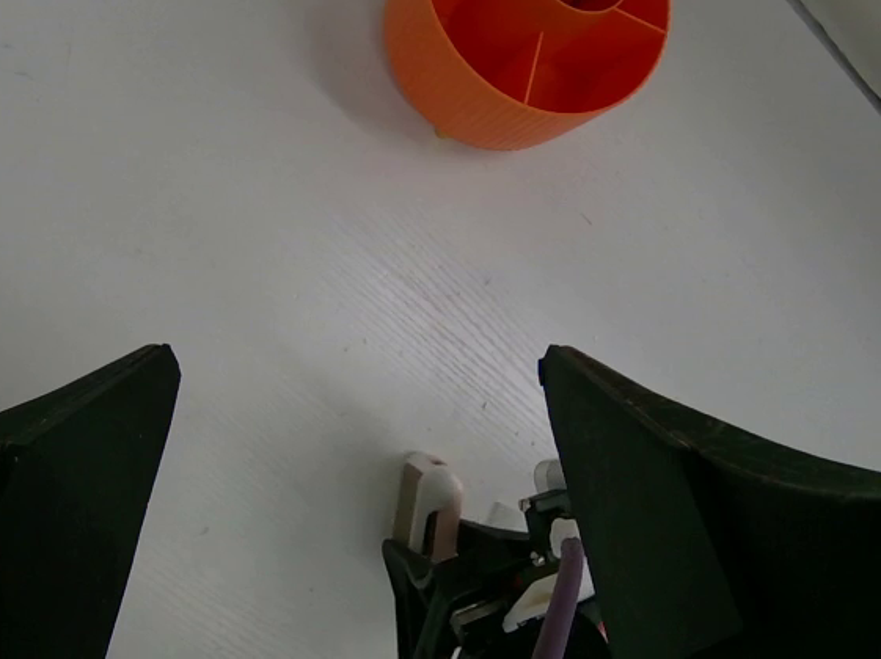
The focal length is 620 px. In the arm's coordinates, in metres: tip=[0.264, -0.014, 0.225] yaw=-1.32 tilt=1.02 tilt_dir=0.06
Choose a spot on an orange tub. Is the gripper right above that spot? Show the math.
Orange tub: pixel (506, 66)
Going straight down, the gripper lands at: (260, 357)
Error right in the image ≈ 0.126 m
Error up in the image ≈ 0.161 m
Image right, in the arm's axes = (cos(yaw), sin(yaw)) = (cos(-1.32), sin(-1.32)) = (0.248, -0.969)
Image up, in the arm's axes = (-sin(yaw), cos(yaw)) = (0.969, 0.248)
Move = error right × image right + error up × image up = 0.126 × (0.248, -0.969) + 0.161 × (0.969, 0.248) = (0.187, -0.082) m
Goal = tip + move = (0.264, -0.014) + (0.187, -0.082) = (0.451, -0.096) m
Distance to move = √(0.187² + (-0.082)²) = 0.204 m
Lined up (within 0.02 m)? 0.204 ≥ 0.02, so no
